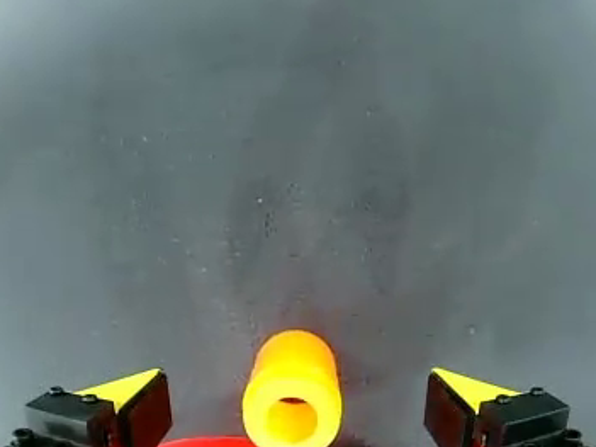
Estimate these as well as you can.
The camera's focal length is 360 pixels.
> If I'm looking through this camera, how far away is the point at (x=281, y=11), in m? Reply in plain English.
The depth is 0.157 metres.
> Estimate, in the real 3D scene, the distance from the point at (x=292, y=0) to the point at (x=53, y=308). (Unit: m) Reply in plain English.
approx 0.191 metres
> How far does the point at (x=158, y=84) lie from the point of view of this shot, in m? Reply in plain English.
Close to 0.154 metres.
> Roughly how far is the point at (x=201, y=356) from the point at (x=281, y=11) in the actual scene, in m? Reply in plain English.
Approximately 0.163 metres.
> Can you see whether the point at (x=201, y=356) or the point at (x=292, y=0) is farther from the camera? Reply in plain English.
The point at (x=292, y=0) is deeper.
> the point at (x=43, y=374) further than 0.08 metres from cam
Yes.
